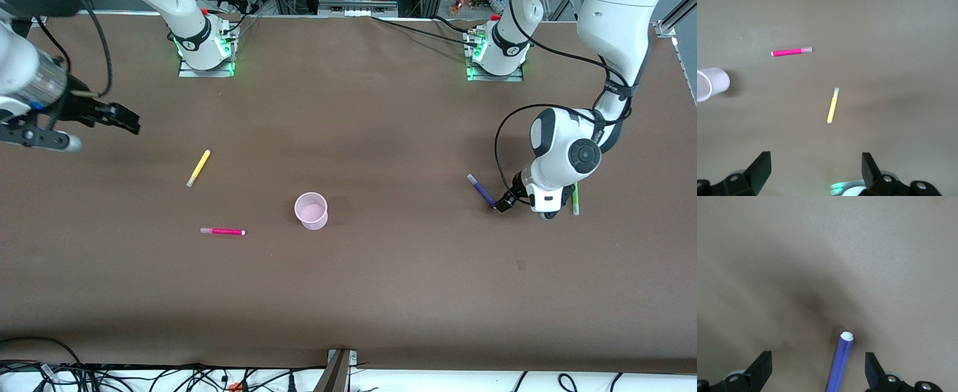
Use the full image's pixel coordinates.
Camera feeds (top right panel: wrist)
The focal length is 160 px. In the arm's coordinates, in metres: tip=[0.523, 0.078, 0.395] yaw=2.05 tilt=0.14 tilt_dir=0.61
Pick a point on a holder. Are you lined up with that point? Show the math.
Holder: at (711, 83)
Spot straight below the gripper: (822, 87)
Error right in the image ~ -0.313 m
Error up in the image ~ 0.032 m
Image right, in the arm's axes = (cos(yaw), sin(yaw)) = (cos(2.05), sin(2.05)) = (-0.461, 0.887)
Image up, in the arm's axes = (-sin(yaw), cos(yaw)) = (-0.887, -0.461)
Move = error right * image right + error up * image up = -0.313 * (-0.461, 0.887) + 0.032 * (-0.887, -0.461) = (0.116, -0.292) m
New position = tip + move = (0.523, 0.078) + (0.116, -0.292) = (0.639, -0.214) m
Length of the move = sqrt(0.116**2 + (-0.292)**2) = 0.314 m
Lined up (within 0.02 m)? 0.314 >= 0.02, so no
